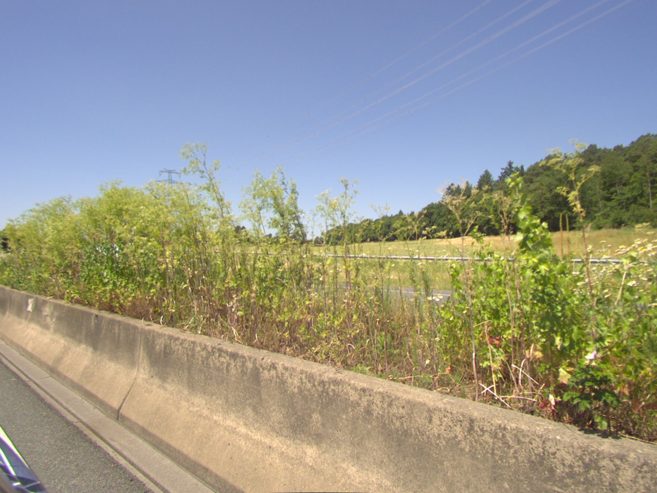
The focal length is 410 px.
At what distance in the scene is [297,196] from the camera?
4225 millimetres

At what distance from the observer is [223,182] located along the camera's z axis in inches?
149

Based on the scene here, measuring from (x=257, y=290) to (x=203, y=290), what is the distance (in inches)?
30.4

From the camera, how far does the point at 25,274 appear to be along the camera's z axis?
25.8ft

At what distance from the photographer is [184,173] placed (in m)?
3.85

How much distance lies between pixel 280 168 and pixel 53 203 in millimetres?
6433

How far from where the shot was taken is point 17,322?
698cm

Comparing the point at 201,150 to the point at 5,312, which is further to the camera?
the point at 5,312

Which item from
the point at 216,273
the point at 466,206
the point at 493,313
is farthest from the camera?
the point at 493,313

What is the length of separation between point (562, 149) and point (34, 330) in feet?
23.5

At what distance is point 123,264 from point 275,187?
89.4 inches

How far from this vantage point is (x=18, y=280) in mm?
7731

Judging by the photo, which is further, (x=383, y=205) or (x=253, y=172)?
(x=253, y=172)

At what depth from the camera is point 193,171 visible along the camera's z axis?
3715mm

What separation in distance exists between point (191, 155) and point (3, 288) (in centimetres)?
710

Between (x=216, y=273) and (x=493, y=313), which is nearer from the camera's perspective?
(x=216, y=273)

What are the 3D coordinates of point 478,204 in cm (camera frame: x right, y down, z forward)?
(73, -20, 199)

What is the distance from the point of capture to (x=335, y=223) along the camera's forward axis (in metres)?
3.24

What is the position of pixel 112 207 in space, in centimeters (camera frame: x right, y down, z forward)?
(-341, -60, 641)

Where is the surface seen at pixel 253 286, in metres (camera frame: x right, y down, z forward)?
(-0.68, 0.35, 3.72)

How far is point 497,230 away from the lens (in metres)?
2.49

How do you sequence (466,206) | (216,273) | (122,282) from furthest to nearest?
(122,282) > (216,273) > (466,206)

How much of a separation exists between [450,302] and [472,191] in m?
12.9
